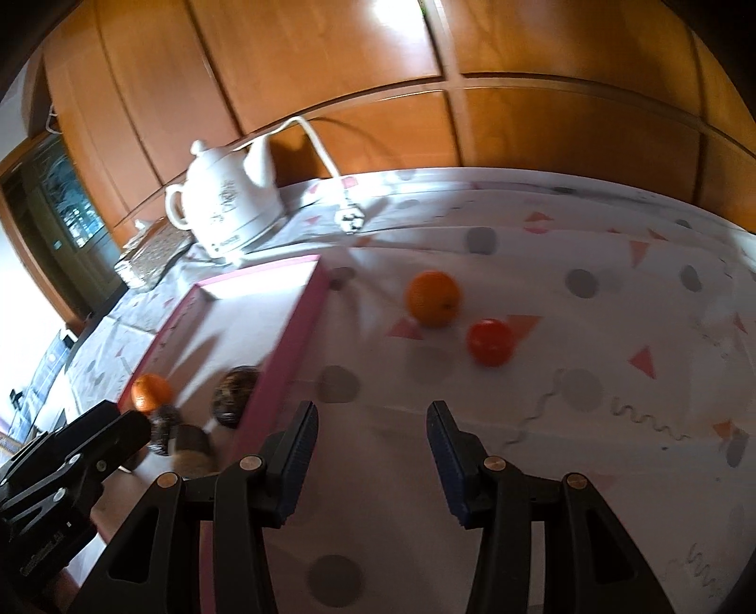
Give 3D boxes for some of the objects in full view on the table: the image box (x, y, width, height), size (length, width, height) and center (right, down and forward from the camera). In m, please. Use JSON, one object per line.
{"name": "red tomato", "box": [466, 319, 50, 48], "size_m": [0.031, 0.024, 0.019], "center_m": [0.071, 0.023, 0.171]}

